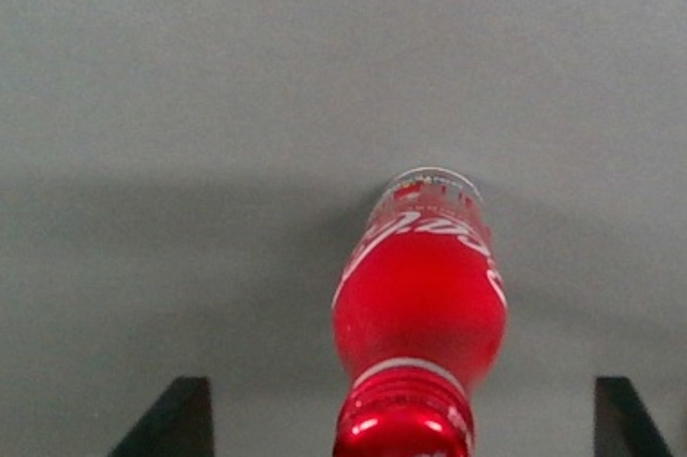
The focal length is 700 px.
Operator: What distance lies between the bottle and the tips of the gripper?
Robot: About 22 millimetres
